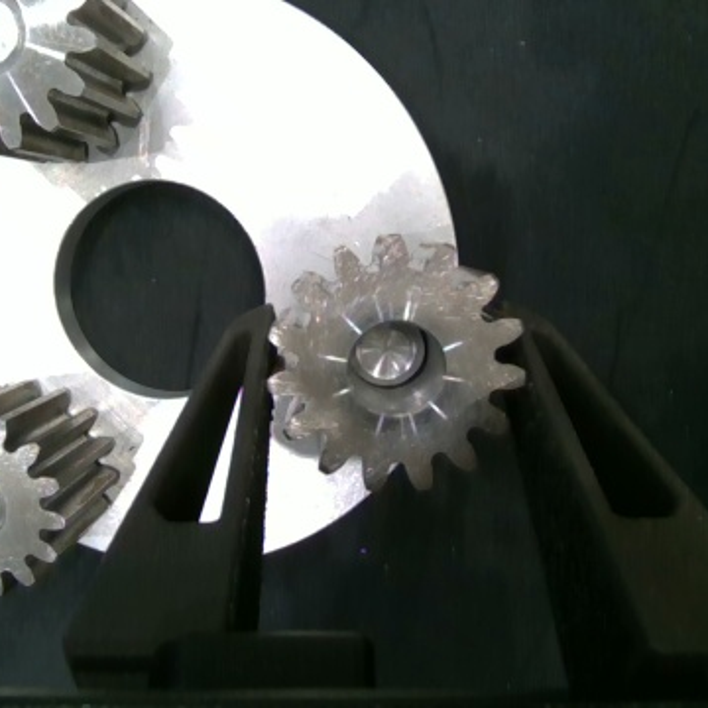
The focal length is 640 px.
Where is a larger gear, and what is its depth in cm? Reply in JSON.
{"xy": [388, 341], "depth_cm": 10.8}
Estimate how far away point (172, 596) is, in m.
0.069
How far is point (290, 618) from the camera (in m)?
0.167
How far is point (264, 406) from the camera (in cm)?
9.9
